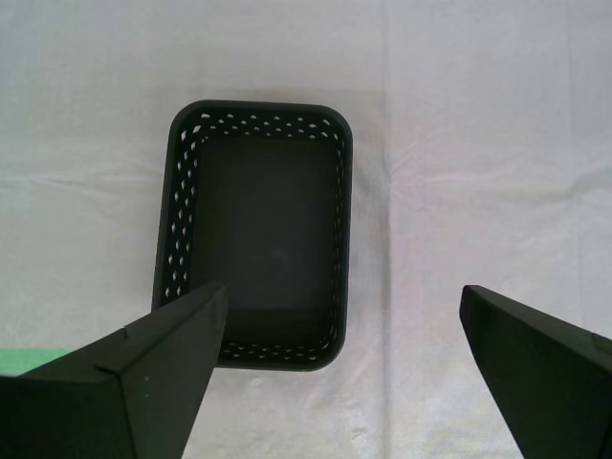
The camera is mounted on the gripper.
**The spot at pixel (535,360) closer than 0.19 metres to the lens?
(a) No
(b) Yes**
b

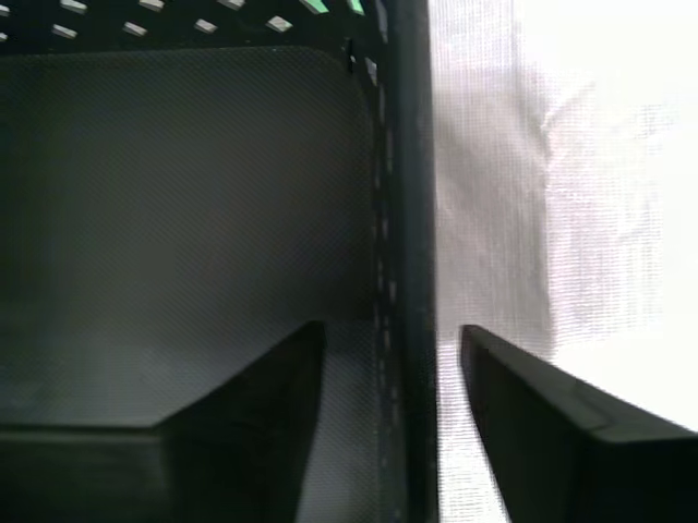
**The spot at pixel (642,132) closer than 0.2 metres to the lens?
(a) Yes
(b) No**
a

